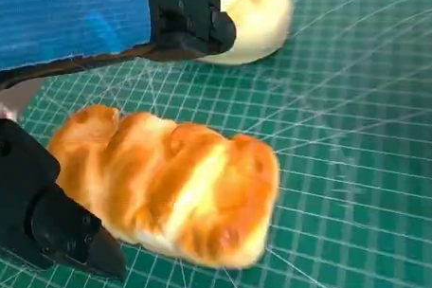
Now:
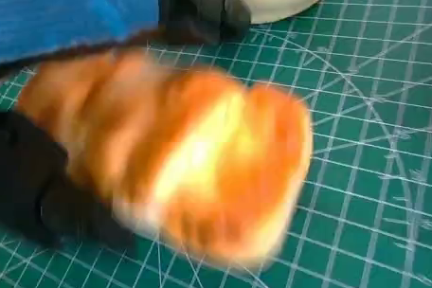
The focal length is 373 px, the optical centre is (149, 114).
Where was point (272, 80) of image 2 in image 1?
[249, 101]
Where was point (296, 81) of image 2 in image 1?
[266, 102]
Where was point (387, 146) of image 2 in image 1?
[332, 143]
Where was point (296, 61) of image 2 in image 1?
[265, 88]
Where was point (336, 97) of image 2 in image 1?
[295, 112]
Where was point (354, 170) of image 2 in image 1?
[310, 159]
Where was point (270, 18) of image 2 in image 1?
[245, 60]
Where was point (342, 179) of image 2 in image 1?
[302, 165]
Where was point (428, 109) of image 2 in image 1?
[357, 118]
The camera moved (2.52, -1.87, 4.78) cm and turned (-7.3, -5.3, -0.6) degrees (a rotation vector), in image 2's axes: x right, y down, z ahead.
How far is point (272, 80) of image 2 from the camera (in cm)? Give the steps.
In image 1: (249, 101)
Lens distortion: small
Corrected for the turn = (249, 101) rotated by (7.3, 5.3, 0.6) degrees = (289, 53)
Shift in y = 53 − 80 = -27 px
Pixels from centre = 53 − 114 = -61 px
Depth = (focal length × move down − pixels from centre × move ahead) / shift = (373 × (-1.87) − (-61) × 4.78) / (-27) = (-697.51 − (-291.58)) / (-27) = -405.93 / (-27) = 15.0 cm
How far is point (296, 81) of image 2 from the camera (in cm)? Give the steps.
In image 1: (266, 102)
Lens distortion: small
Corrected for the turn = (266, 102) rotated by (7.3, 5.3, 0.6) degrees = (307, 54)
Shift in y = 54 − 81 = -27 px
Pixels from centre = 54 − 114 = -60 px
Depth = (focal length × move down − pixels from centre × move ahead) / shift = (373 × (-1.87) − (-60) × 4.78) / (-27) = (-697.51 − (-286.8)) / (-27) = -410.71 / (-27) = 15.2 cm
